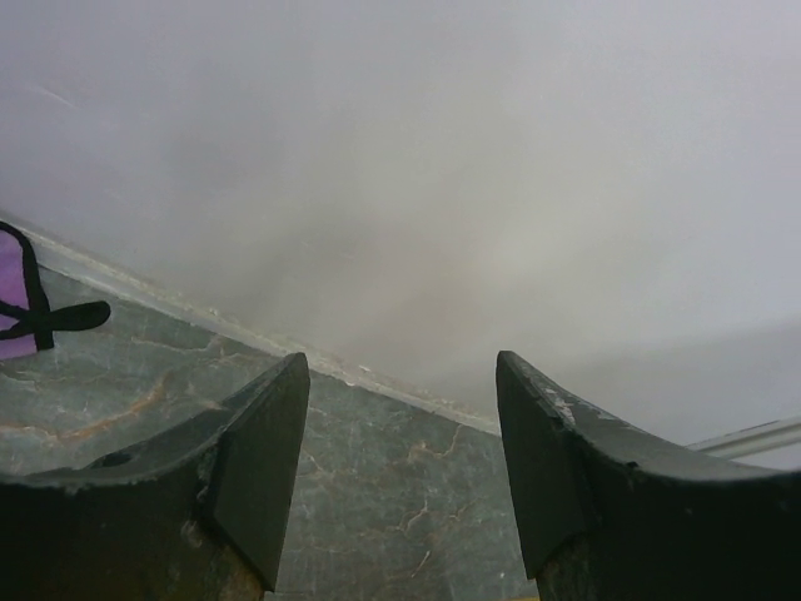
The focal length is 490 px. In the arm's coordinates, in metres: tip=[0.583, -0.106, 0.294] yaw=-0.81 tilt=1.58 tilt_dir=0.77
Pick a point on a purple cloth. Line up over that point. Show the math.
Purple cloth: pixel (13, 278)
Where the gripper would land: (118, 543)
Gap right in the image ~ -0.123 m
Gap up in the image ~ 0.138 m
Image right, in the arm's axes = (cos(yaw), sin(yaw)) = (cos(-0.81), sin(-0.81)) = (0.689, -0.724)
Image up, in the arm's axes = (-sin(yaw), cos(yaw)) = (0.724, 0.689)
Move = gap right * image right + gap up * image up = -0.123 * (0.689, -0.724) + 0.138 * (0.724, 0.689) = (0.015, 0.184) m
New position = tip + move = (0.583, -0.106) + (0.015, 0.184) = (0.598, 0.078) m
Length of the move = sqrt(0.015**2 + 0.184**2) = 0.185 m
Lined up before moving (within 0.02 m)? 0.185 >= 0.02, so no
